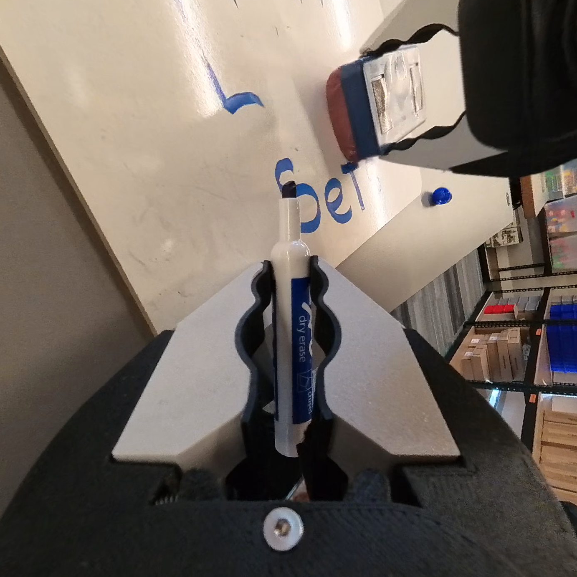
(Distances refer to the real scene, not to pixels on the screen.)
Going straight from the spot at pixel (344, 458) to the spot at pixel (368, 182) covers 8.7 inches.
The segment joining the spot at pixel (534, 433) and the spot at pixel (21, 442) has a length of 80.5 inches.
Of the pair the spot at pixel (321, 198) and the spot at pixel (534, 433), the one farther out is the spot at pixel (534, 433).
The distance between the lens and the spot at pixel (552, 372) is 112.4 inches.
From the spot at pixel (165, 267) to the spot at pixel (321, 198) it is 4.4 inches.
